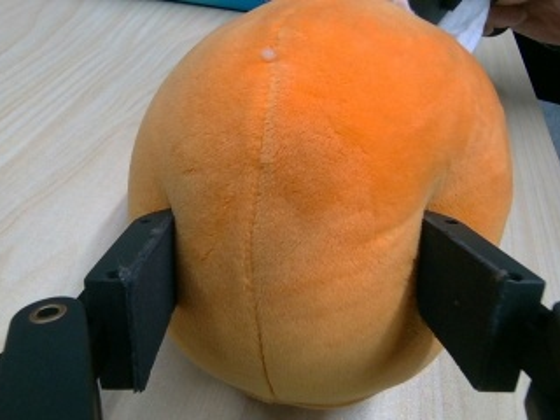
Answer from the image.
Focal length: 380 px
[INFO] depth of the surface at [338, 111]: 7 cm
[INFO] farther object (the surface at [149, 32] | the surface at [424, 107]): the surface at [149, 32]
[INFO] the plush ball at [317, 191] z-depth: 7 cm
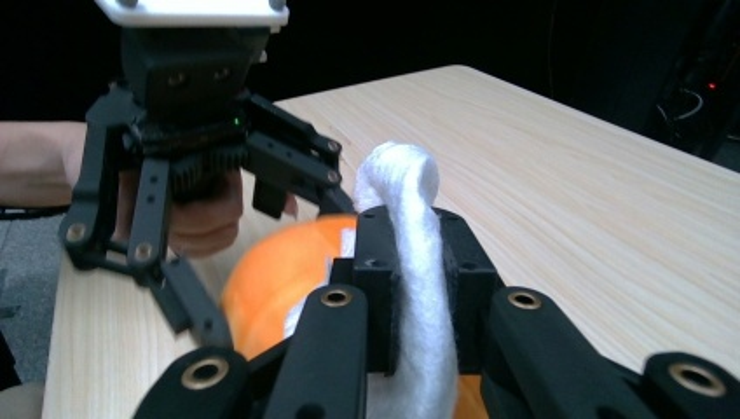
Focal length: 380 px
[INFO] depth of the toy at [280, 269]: 11 cm
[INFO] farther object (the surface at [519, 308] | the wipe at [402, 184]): the wipe at [402, 184]
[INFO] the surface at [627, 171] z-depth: 39 cm
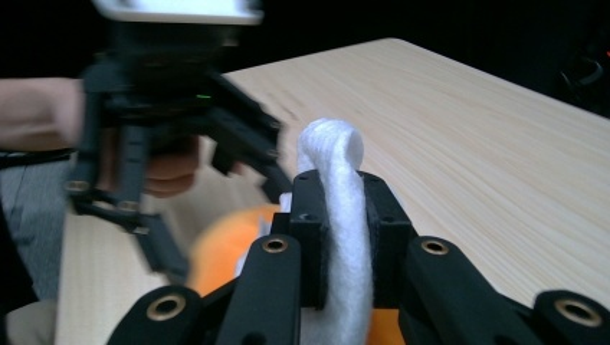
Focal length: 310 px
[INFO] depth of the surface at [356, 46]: 63 cm
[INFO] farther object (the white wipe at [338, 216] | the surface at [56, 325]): the surface at [56, 325]
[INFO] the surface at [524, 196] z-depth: 29 cm
